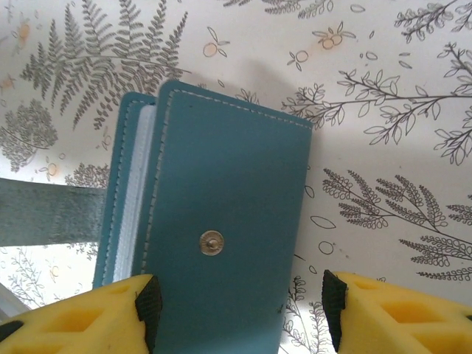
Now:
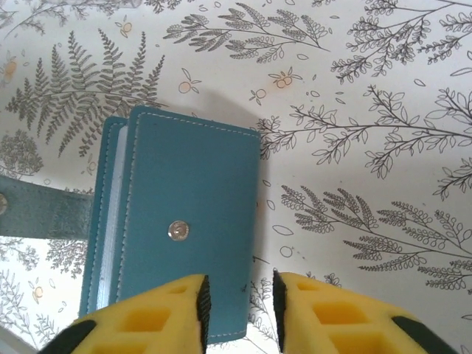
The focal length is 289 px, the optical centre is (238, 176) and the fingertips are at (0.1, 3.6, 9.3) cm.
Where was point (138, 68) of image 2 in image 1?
[157, 28]
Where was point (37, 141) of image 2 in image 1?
[52, 111]
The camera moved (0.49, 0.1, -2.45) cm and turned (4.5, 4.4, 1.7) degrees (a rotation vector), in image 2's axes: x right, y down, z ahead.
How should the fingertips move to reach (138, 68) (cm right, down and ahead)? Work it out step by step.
In image 1: (157, 28)
Lens distortion: small
With the camera's turn undone = (157, 28) rotated by (-4.5, -4.4, -1.7) degrees = (132, 55)
Disparity in y = 55 - 68 = -13 px
Pixels from centre = 55 - 176 = -121 px
Depth = (focal length * move down - pixels from centre * move ahead) / disparity = (289 * 0.1 - (-121) * (-2.45)) / (-13) = (28.9 - 296.45) / (-13) = -267.55 / (-13) = 20.6 cm
Right of the camera ~ -7.2 cm
Down from the camera ~ -7.8 cm
From the fingertips = (right, down, depth) - fingertips = (-7.2, -7.8, 20.6) - (0.1, 3.6, 9.3) = (-7.3, -11.4, 11.3) cm
Would the fingertips close on that exact spot? no
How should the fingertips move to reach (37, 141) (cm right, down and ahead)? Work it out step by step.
In image 1: (52, 111)
Lens distortion: small
With the camera's turn undone = (52, 111) rotated by (-4.5, -4.4, -1.7) degrees = (20, 138)
Disparity in x = 20 - 37 = -17 px
Pixels from centre = 20 - 238 = -218 px
Depth = (focal length * move right - pixels from centre * move ahead) / disparity = (289 * 0.49 - (-218) * (-2.45)) / (-17) = (141.61 - 534.1) / (-17) = -392.49 / (-17) = 23.1 cm
Right of the camera ~ -16.2 cm
Down from the camera ~ -2.9 cm
From the fingertips = (right, down, depth) - fingertips = (-16.2, -2.9, 23.1) - (0.1, 3.6, 9.3) = (-16.3, -6.5, 13.8) cm
Would the fingertips close on that exact spot? no
